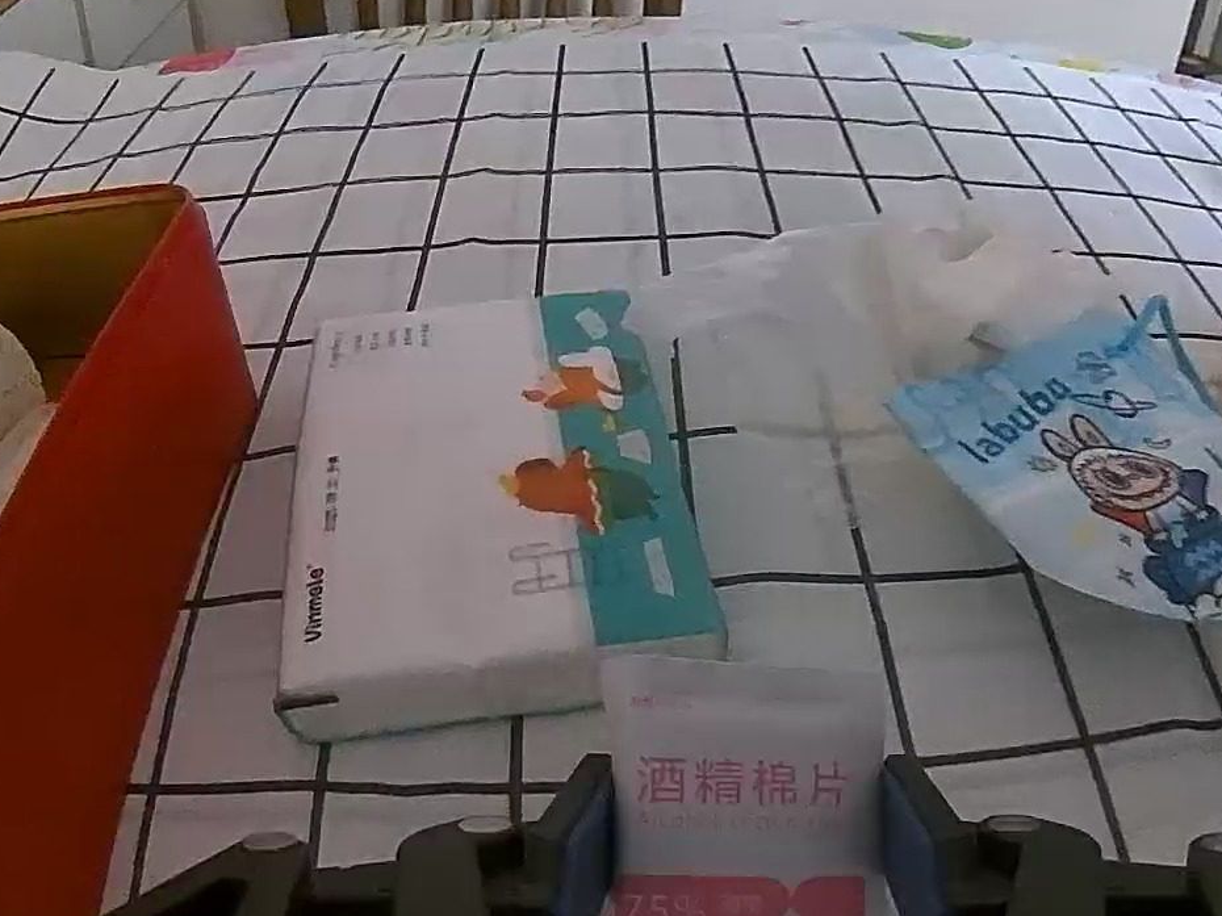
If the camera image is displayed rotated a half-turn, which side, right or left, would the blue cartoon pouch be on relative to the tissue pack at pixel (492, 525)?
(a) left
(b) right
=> (a) left
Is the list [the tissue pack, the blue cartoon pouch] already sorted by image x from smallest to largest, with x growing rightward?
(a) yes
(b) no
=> (a) yes
